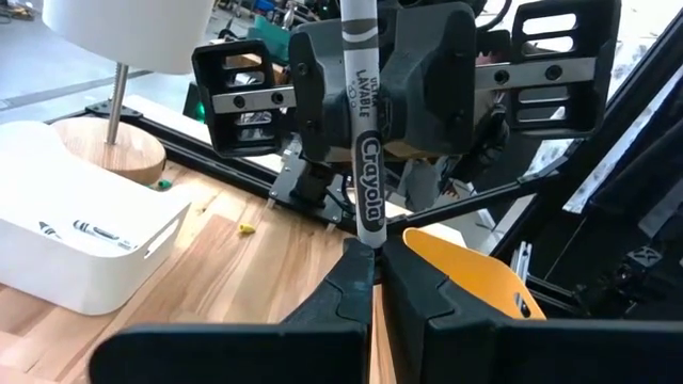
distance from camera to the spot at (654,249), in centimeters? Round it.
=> Around 59 cm.
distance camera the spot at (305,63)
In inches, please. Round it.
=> About 6 in from the camera.
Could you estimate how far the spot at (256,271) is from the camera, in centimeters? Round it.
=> 44 cm or so.
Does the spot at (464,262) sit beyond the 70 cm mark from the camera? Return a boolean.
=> False
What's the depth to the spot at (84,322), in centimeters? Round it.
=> I'd estimate 30 cm.
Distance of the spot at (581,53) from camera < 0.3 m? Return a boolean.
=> True
